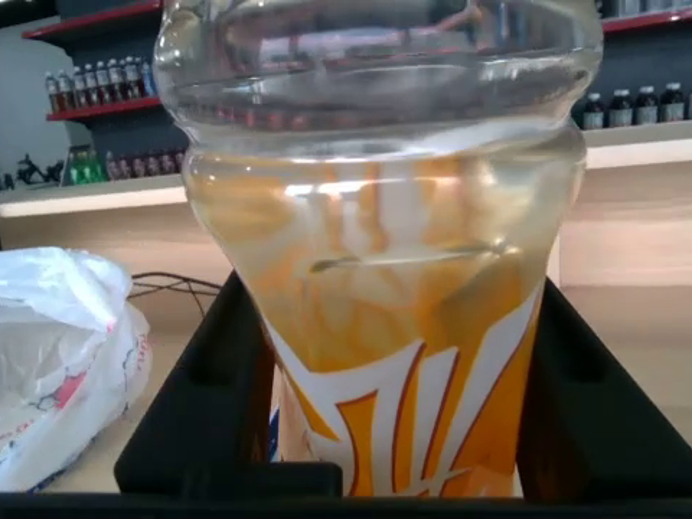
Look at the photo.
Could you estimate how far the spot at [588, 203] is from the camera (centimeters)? 51.0 cm
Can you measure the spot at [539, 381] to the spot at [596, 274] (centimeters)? 52.2 cm
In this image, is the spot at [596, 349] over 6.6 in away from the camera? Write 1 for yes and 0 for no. 0
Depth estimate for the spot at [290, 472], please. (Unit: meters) 0.062 m
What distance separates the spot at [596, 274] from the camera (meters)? 0.538 m
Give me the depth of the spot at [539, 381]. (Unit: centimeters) 8.2 cm
